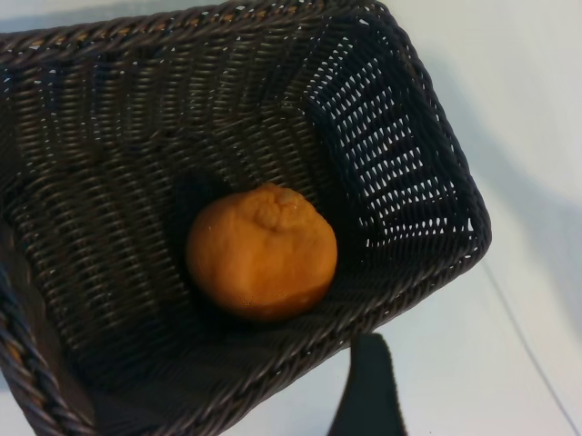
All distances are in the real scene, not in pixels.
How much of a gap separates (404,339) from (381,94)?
0.411 ft

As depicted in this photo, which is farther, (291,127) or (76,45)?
(291,127)

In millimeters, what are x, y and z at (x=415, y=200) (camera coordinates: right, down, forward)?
(54, -3, 212)

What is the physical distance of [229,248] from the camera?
16.7 centimetres

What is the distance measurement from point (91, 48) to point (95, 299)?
8.9cm

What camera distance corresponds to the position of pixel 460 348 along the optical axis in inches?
10.48

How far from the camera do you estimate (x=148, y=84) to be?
162mm

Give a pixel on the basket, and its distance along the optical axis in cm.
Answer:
(473, 219), 19.9 cm

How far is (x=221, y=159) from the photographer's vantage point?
201 millimetres

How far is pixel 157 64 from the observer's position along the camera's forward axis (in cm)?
15.6

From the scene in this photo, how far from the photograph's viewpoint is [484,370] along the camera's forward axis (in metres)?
0.274

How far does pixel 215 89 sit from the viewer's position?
182 millimetres

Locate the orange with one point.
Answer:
(262, 253)

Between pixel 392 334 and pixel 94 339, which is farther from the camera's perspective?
pixel 392 334

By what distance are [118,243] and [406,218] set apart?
0.124m

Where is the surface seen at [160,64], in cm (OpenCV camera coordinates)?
(-4.5, -4.7, 15.7)

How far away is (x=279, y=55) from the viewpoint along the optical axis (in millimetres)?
186

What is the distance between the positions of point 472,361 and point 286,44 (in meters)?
0.203
